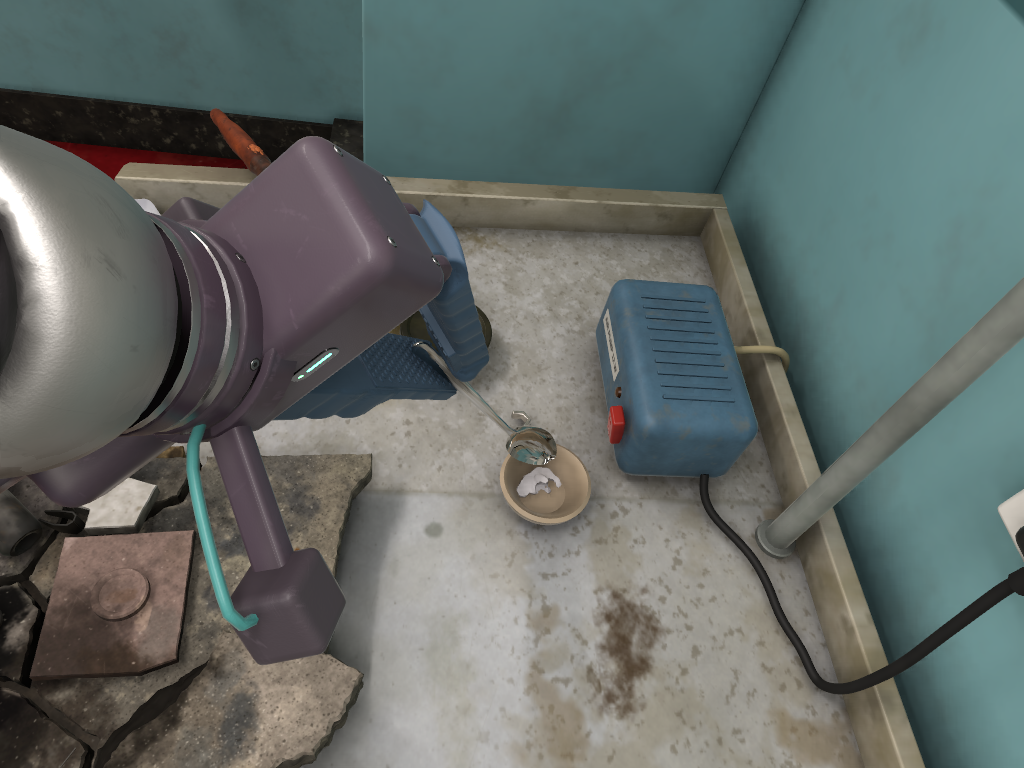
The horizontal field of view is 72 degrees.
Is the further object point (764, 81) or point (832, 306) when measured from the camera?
point (764, 81)

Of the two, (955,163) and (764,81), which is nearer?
(955,163)

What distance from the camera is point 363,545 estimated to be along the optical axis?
44.5 centimetres

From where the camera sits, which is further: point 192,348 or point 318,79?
point 318,79

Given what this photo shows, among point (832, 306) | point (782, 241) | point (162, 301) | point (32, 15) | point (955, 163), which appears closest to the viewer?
point (162, 301)

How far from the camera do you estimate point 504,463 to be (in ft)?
1.547

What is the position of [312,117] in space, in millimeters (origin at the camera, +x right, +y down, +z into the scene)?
(-504, -674, 1782)

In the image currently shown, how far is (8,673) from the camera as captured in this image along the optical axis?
1.124 ft

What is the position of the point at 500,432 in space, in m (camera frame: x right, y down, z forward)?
(-0.008, 0.035, 0.512)

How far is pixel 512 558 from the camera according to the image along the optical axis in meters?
0.455

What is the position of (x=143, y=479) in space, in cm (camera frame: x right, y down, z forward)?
(-21.6, 5.6, 41.2)

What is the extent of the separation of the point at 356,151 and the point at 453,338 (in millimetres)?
1544

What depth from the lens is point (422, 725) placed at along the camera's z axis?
0.389 metres

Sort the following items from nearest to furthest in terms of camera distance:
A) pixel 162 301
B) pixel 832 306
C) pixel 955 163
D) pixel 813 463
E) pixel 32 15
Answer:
1. pixel 162 301
2. pixel 955 163
3. pixel 813 463
4. pixel 832 306
5. pixel 32 15

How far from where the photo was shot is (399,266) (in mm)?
204

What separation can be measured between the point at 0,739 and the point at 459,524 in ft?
0.836

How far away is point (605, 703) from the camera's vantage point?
1.348 feet

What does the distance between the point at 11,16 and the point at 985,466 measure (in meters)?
1.983

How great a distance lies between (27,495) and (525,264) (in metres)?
0.400

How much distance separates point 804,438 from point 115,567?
446mm

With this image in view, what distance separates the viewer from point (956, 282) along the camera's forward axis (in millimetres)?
421

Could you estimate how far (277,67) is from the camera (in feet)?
5.491

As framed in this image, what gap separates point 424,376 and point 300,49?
156.0 cm
